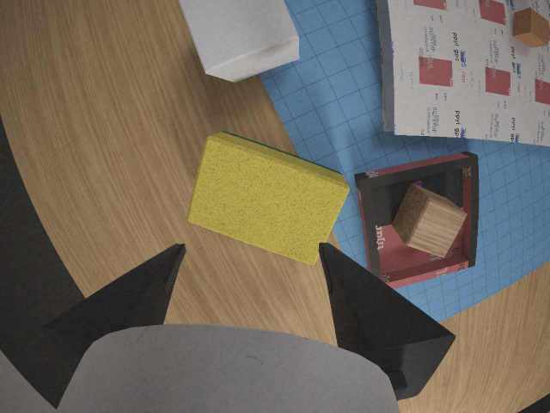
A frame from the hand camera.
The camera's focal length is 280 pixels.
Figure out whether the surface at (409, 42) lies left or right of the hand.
right
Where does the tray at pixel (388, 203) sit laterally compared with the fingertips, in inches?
right 3.8
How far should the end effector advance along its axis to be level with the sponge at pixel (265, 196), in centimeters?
5.1
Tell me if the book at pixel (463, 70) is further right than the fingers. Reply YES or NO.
YES
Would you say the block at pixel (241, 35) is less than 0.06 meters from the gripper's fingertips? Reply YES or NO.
NO
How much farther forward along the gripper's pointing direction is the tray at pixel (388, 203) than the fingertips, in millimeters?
73
